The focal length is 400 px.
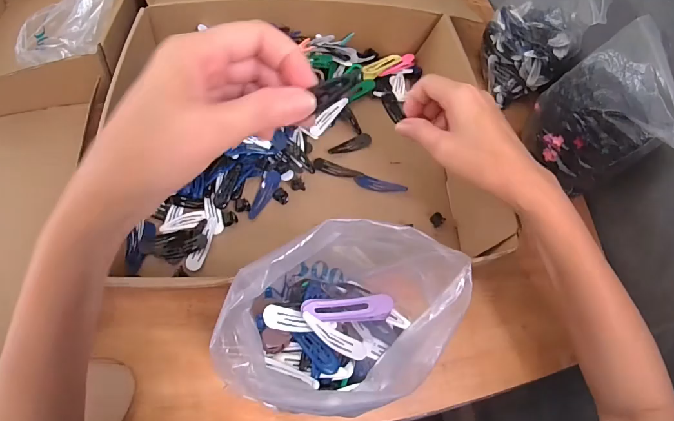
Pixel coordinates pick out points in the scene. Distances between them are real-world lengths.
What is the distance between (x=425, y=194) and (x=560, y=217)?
0.15 metres

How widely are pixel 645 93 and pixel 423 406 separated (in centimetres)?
33.1

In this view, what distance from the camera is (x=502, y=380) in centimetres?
30.4

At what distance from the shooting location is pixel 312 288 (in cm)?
25.6

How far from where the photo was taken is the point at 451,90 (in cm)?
26.8

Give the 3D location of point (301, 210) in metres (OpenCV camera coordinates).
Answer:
(-0.031, 0.000, 0.345)

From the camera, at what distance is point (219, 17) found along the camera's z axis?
37.4cm

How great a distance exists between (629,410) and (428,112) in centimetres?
29.5

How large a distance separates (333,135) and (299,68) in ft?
0.66

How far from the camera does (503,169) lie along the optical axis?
242mm

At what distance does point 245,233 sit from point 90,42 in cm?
26.1

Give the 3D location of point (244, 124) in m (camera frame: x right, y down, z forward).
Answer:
(-0.041, -0.038, 0.169)

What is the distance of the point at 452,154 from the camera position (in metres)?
0.26

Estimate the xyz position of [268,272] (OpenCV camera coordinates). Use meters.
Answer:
(-0.032, 0.028, 0.179)

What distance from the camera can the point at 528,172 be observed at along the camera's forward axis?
240 mm

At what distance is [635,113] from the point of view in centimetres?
26.5

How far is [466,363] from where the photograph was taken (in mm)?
309

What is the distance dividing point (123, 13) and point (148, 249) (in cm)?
23.6
